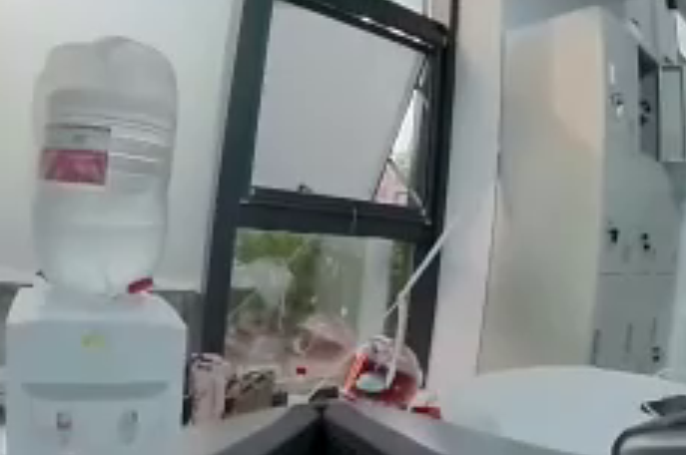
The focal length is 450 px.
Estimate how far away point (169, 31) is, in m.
1.322
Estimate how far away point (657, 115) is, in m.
1.592
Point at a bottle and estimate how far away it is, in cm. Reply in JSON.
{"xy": [103, 100], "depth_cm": 70.2}
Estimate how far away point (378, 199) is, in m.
1.809
